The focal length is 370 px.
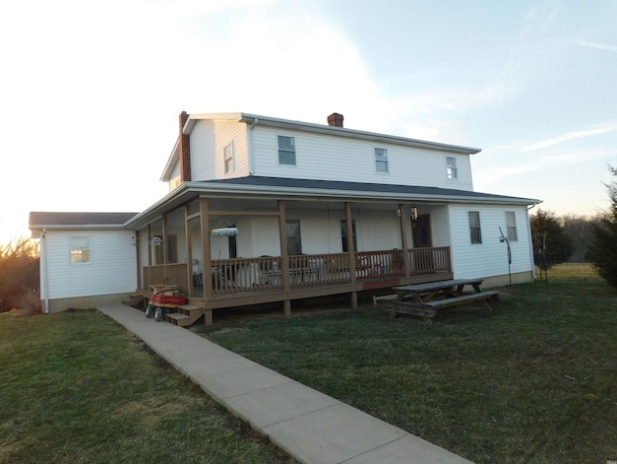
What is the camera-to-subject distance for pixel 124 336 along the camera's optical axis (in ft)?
27.2

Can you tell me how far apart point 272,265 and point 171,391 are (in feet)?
18.3

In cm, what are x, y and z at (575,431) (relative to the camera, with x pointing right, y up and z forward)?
(229, -171, 318)

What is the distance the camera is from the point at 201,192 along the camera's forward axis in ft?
28.1

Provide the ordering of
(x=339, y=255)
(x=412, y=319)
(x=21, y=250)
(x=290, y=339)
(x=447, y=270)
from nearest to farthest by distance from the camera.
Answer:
(x=290, y=339) → (x=412, y=319) → (x=339, y=255) → (x=447, y=270) → (x=21, y=250)

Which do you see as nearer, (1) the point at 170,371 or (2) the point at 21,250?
(1) the point at 170,371

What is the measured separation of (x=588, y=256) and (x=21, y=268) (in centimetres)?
2725

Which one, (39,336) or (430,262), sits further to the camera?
(430,262)

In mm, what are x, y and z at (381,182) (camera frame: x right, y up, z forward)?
(2964, 2007, 15018)

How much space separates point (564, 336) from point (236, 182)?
7781mm

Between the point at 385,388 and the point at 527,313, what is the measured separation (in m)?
6.33

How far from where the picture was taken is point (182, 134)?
16.7m

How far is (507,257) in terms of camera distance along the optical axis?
15569 millimetres

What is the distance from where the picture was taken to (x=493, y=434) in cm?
315

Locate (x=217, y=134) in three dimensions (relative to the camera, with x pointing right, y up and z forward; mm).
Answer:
(-3426, 3695, 13972)

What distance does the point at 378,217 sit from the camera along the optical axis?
14.7 m

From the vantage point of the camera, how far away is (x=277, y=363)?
18.3 feet

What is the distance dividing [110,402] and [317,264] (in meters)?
7.00

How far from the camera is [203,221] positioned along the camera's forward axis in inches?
340

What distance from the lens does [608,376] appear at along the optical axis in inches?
178

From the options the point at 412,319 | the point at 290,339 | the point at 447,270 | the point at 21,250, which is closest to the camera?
the point at 290,339

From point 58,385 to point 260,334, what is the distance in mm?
3625
